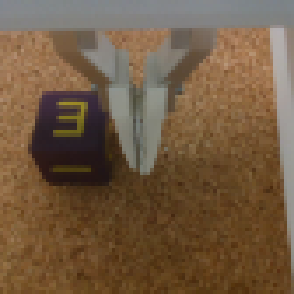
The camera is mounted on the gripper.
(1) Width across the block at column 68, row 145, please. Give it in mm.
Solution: ~34 mm.
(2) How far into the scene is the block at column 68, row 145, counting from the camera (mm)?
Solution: ~169 mm.
